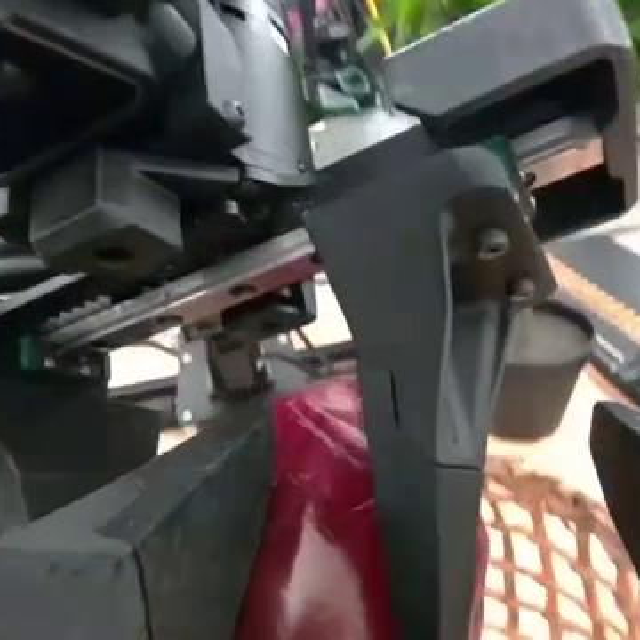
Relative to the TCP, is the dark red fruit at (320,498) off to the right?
No
